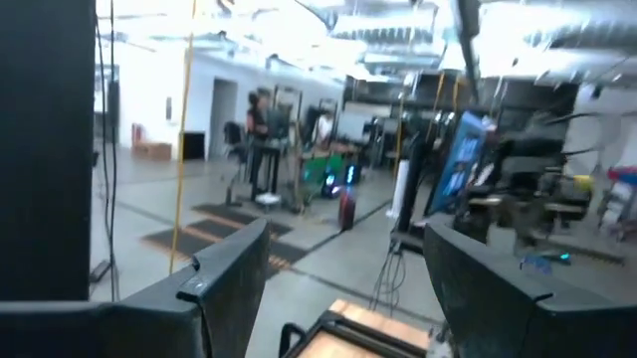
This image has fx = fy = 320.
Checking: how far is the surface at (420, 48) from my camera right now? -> 4.58 metres
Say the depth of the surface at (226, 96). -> 5.33 metres
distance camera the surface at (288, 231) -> 3.59 metres
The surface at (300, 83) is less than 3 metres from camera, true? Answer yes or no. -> no
